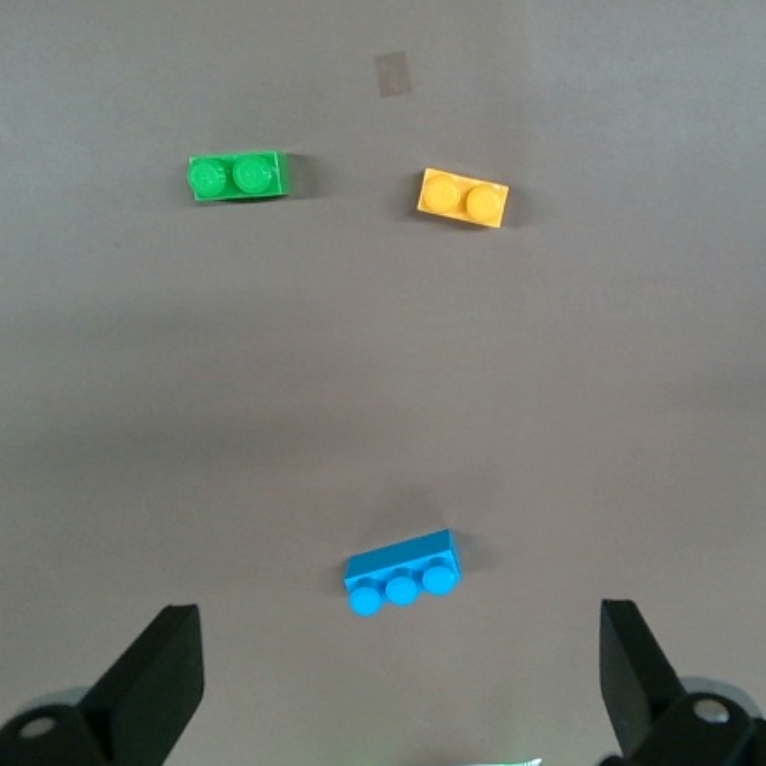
[request] Does moving the yellow block at column 462, row 197 rightward, as the camera sees it, eat into the gap between it and the green brick at column 235, row 176?
[reply] no
[request] If the photo were rotated 90 degrees counterclockwise, would the yellow block at column 462, row 197 appear below or above the green brick at column 235, row 176?
[reply] above
[request] Counting pixel rows from the top of the image, which of the yellow block at column 462, row 197 or the blue brick at column 402, row 572 has the higher row index?
[reply] the blue brick
[request] With a dark bar growing down from the image's top, would the blue brick at column 402, row 572 stay uncovered longer than the green brick at column 235, row 176?
[reply] yes
